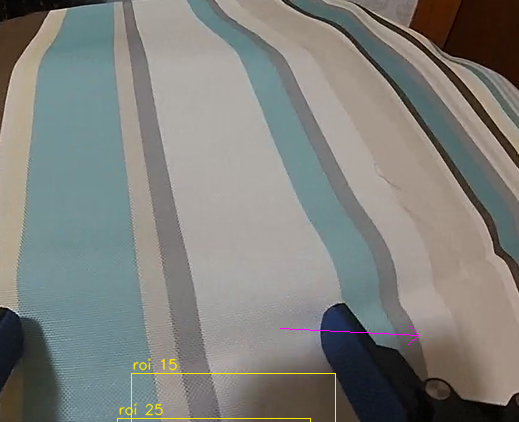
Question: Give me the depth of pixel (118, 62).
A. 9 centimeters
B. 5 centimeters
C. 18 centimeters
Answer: C

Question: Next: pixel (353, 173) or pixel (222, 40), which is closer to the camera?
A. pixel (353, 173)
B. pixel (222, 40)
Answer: A

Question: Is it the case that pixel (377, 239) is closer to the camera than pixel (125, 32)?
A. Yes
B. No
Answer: A

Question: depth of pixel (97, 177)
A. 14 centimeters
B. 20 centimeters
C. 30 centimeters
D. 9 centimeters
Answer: A

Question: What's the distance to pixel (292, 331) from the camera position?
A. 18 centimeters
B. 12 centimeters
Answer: B

